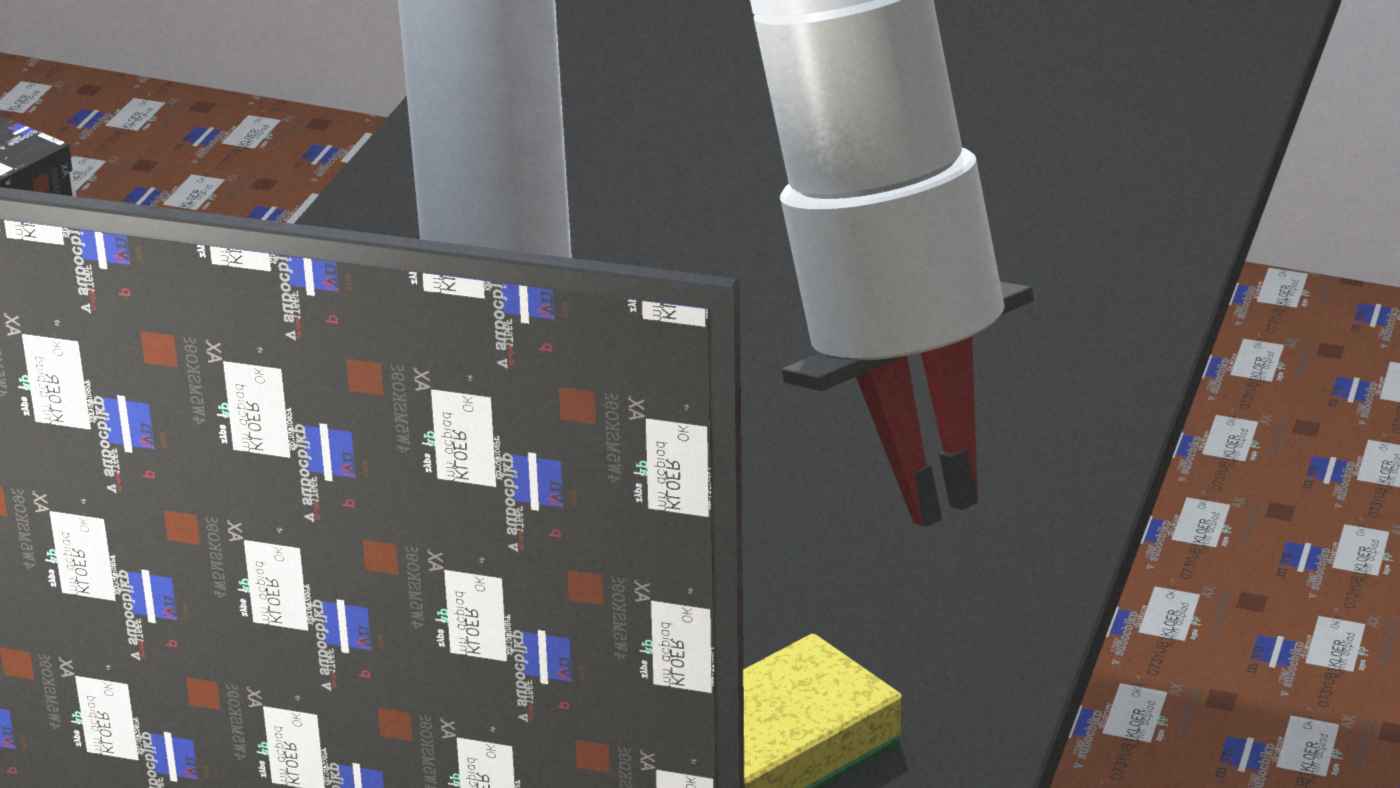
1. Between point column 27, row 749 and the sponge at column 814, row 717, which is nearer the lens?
point column 27, row 749
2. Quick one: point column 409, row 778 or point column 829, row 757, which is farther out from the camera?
point column 829, row 757
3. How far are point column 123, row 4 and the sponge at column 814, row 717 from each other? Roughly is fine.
about 2.9 m
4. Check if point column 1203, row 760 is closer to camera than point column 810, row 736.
no
